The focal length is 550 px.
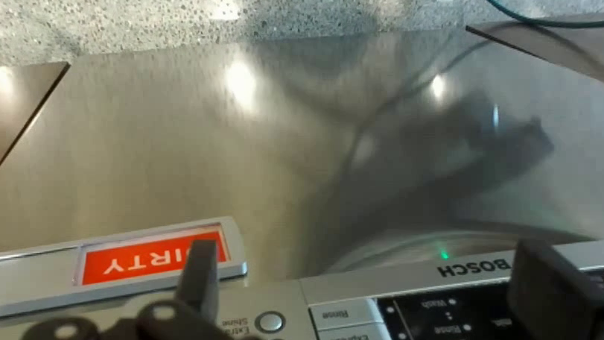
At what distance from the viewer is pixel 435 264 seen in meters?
0.26

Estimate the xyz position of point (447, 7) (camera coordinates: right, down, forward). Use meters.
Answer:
(0.241, -0.270, 0.957)

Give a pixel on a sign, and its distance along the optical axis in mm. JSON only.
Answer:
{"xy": [66, 274], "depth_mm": 264}

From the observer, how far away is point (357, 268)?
28.1cm

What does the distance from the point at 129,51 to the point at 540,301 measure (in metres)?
0.83

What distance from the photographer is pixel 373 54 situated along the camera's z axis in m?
0.76

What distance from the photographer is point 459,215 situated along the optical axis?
33.1cm

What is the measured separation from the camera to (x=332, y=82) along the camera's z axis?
0.62 metres

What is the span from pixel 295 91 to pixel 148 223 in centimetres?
30.3

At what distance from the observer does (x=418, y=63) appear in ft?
2.31

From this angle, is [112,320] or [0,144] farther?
[0,144]

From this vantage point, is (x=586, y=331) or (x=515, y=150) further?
(x=515, y=150)

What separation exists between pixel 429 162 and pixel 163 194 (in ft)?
0.63

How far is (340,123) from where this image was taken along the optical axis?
0.50 metres

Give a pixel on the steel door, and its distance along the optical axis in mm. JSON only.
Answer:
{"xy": [167, 145], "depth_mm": 449}

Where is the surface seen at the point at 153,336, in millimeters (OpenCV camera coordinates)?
(-30, 33, 105)

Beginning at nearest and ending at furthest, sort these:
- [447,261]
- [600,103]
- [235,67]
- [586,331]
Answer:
[586,331], [447,261], [600,103], [235,67]

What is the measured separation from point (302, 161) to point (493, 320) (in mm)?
208

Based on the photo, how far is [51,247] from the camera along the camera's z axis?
11.24 inches
